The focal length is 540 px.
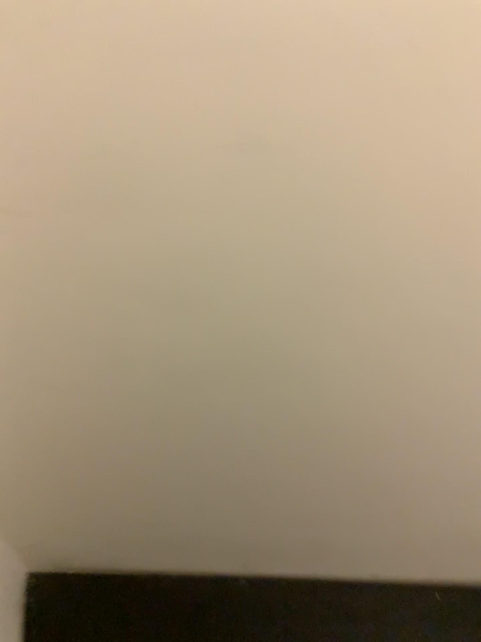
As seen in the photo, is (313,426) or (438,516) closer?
(313,426)

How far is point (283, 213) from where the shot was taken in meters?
0.68

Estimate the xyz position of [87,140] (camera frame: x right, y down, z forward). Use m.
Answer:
(-0.18, -0.21, 0.64)

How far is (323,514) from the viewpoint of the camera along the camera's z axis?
1.09m

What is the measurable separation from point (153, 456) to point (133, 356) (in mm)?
256

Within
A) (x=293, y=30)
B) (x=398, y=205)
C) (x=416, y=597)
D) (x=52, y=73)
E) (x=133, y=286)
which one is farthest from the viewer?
(x=416, y=597)

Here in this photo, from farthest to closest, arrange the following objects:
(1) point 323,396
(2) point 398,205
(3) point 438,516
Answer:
(3) point 438,516 → (1) point 323,396 → (2) point 398,205

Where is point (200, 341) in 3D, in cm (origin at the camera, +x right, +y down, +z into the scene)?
(-6, 4, 83)

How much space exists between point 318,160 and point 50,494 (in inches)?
34.9

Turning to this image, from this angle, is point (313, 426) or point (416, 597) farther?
point (416, 597)

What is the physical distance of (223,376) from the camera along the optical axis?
869 millimetres

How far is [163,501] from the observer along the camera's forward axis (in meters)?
1.11

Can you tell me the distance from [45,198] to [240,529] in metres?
0.80

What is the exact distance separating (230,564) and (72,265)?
830mm

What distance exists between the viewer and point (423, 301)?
2.43 feet

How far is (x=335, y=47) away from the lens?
0.56 metres

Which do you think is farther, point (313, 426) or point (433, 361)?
point (313, 426)

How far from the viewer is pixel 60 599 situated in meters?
1.26

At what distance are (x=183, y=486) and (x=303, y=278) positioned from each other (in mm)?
548

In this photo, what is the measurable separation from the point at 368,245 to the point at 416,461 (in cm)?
46

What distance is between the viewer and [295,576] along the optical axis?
1230 mm

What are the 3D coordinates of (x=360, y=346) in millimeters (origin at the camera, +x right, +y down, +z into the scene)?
(181, 48, 803)

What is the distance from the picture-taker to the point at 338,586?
1.21m
